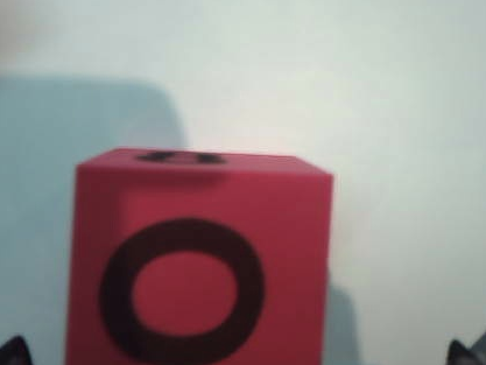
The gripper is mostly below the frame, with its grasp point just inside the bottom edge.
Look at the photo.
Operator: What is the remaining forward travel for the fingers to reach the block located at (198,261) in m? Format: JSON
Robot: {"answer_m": 0.015}
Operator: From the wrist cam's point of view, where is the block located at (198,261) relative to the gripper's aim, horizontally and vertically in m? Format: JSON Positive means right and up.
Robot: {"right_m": -0.008, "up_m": 0.010}
